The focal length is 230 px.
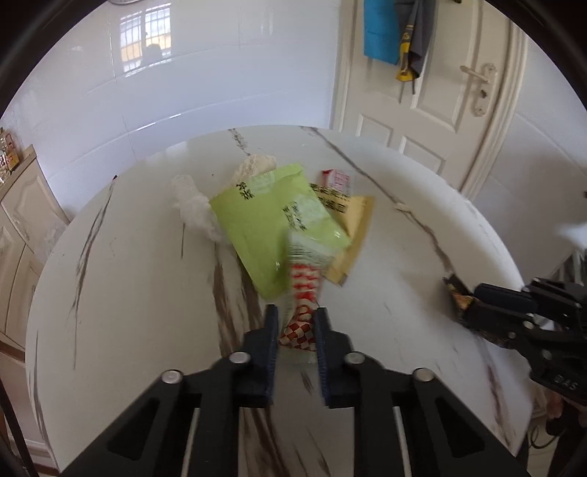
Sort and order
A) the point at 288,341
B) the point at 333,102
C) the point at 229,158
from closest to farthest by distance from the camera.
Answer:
1. the point at 288,341
2. the point at 229,158
3. the point at 333,102

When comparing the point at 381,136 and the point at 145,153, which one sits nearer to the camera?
the point at 145,153

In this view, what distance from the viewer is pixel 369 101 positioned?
0.887 metres

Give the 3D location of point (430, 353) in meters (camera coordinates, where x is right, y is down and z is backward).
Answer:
(0.088, 0.063, -0.123)

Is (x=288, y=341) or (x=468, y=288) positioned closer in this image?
(x=288, y=341)

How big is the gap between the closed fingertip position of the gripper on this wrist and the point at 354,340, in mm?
40

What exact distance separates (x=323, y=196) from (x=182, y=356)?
0.514ft

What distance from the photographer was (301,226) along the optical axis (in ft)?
0.545

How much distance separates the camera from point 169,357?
12.0 cm

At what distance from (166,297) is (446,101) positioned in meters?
0.980

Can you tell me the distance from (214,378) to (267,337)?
0.030 meters

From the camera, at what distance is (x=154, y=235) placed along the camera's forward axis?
18.4cm

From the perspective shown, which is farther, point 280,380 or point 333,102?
point 333,102

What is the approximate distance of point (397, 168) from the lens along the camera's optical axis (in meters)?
0.264

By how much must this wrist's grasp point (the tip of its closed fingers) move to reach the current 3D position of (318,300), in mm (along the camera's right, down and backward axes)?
(16, -6, -19)

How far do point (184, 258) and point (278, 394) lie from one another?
0.123 metres

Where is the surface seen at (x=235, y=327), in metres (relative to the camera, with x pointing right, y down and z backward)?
(-0.037, 0.045, -0.137)

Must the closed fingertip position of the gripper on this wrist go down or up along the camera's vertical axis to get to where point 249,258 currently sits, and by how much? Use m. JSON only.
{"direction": "up", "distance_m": 0.033}

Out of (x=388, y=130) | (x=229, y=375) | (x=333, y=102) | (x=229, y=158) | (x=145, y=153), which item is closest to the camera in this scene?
(x=229, y=375)

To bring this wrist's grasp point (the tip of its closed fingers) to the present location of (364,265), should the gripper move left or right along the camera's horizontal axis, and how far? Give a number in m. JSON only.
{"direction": "right", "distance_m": 0.052}

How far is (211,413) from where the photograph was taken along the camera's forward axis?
0.051 metres

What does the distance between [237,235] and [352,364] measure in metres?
0.110

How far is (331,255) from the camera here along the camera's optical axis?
164 mm

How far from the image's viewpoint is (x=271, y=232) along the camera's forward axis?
0.513 ft

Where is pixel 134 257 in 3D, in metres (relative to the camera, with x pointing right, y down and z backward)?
(-0.141, 0.001, -0.168)

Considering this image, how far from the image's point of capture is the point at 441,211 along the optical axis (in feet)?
0.706

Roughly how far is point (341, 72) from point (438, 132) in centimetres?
62.0
